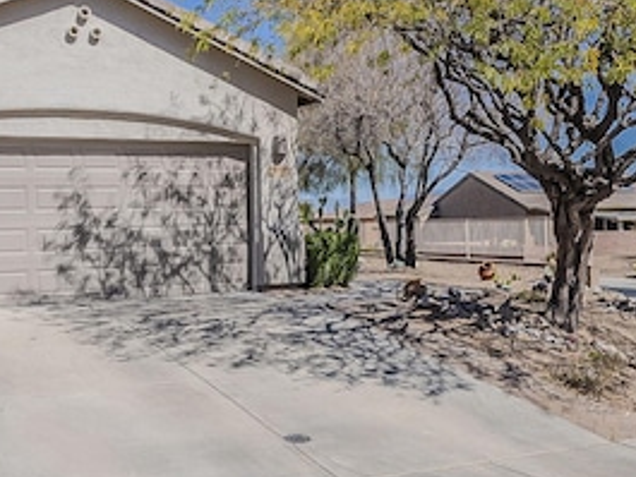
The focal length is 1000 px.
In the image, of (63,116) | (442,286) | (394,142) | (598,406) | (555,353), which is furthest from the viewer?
(394,142)

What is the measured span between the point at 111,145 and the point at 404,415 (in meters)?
7.85

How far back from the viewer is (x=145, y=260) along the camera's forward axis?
15998 millimetres

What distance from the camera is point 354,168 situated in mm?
31513

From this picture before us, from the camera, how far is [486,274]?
2184 cm

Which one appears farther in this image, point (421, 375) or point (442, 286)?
point (442, 286)

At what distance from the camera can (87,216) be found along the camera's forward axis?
1555 centimetres

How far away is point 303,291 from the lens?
55.7 feet

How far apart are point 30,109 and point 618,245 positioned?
109 feet

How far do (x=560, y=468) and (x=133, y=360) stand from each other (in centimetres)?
520

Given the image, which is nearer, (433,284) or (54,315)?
(54,315)

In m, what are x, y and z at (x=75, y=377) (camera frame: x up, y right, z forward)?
(-1.46, -2.52, 10.59)

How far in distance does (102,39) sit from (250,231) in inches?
152

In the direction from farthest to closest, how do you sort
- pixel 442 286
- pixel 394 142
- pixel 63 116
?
pixel 394 142, pixel 442 286, pixel 63 116

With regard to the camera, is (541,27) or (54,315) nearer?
(541,27)

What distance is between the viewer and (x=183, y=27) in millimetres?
14346

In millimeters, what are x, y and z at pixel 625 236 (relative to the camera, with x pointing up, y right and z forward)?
(106, 13562, 43437)

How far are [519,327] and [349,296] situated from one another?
3902mm

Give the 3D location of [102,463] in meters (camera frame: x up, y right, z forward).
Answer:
(-1.80, -1.72, 8.06)

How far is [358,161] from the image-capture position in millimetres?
29147

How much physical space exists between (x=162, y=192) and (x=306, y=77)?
9.92 ft

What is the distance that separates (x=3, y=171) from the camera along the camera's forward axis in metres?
15.0

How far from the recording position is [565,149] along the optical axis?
1270cm
